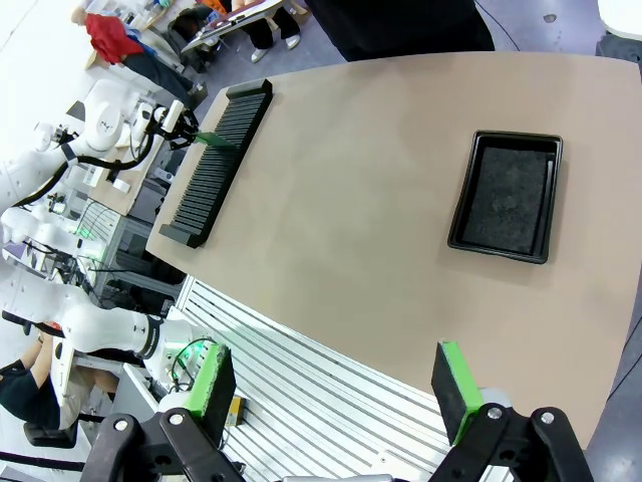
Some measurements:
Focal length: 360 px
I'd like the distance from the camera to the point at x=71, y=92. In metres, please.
about 3.801 meters
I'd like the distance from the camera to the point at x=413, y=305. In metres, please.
about 0.508 meters
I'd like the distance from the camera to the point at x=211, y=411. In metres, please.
about 0.106 meters
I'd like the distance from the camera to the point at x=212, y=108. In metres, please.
about 1.116 meters
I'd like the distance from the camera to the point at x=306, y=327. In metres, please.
about 0.606 meters
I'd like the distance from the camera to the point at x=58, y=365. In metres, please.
about 1.716 meters
